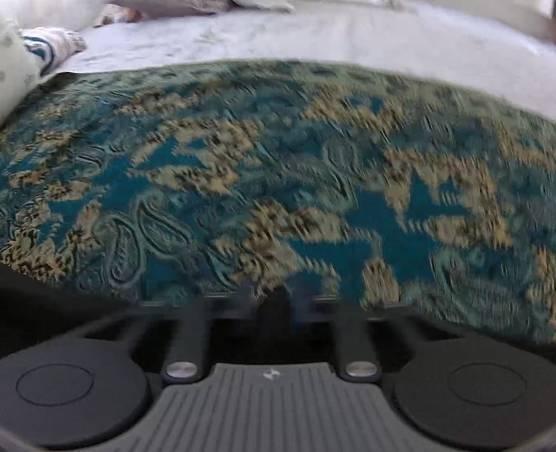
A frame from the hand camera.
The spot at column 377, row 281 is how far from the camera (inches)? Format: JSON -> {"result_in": 7}
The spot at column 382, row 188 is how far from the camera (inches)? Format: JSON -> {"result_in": 9}
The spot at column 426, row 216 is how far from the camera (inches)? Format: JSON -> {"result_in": 8}
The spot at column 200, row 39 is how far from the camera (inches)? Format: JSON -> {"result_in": 21}
